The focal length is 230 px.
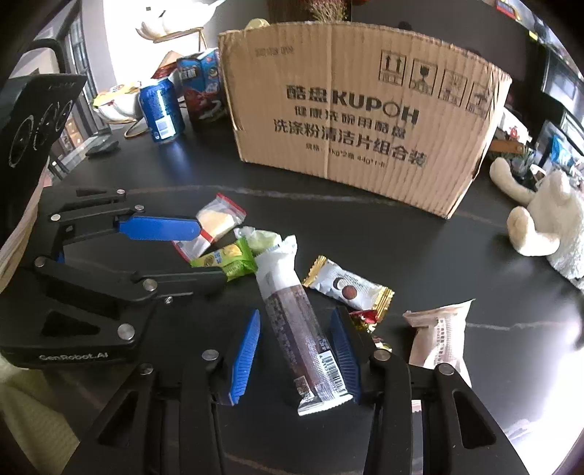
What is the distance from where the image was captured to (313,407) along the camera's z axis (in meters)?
0.10

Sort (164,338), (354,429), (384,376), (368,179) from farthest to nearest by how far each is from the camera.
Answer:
(368,179) → (164,338) → (354,429) → (384,376)

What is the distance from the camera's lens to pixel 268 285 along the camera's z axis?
0.14 m

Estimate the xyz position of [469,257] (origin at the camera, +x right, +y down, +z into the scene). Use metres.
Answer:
(0.155, 0.005, 0.157)

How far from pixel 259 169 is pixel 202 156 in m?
0.10

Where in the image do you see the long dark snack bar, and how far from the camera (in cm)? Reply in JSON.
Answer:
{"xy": [305, 340], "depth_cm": 11.4}

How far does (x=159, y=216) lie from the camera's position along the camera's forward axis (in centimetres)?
12.8

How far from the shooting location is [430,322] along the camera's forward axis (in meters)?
0.11

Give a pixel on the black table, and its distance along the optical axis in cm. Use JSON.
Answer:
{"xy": [474, 263], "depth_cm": 15.3}

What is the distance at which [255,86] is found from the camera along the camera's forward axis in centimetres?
15.1

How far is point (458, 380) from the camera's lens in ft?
0.18

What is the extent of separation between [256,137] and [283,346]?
18.8cm

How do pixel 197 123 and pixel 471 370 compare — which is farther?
pixel 197 123

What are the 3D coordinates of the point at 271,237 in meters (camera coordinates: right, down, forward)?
(-0.017, -0.010, 0.161)

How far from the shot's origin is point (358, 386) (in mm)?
67

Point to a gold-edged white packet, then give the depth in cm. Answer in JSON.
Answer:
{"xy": [348, 286], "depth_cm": 13.8}

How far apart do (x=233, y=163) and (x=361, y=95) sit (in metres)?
0.16

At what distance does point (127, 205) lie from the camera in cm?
11.6

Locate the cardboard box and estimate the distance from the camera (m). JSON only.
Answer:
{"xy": [357, 124], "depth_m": 0.149}

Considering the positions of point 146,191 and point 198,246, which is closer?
point 198,246
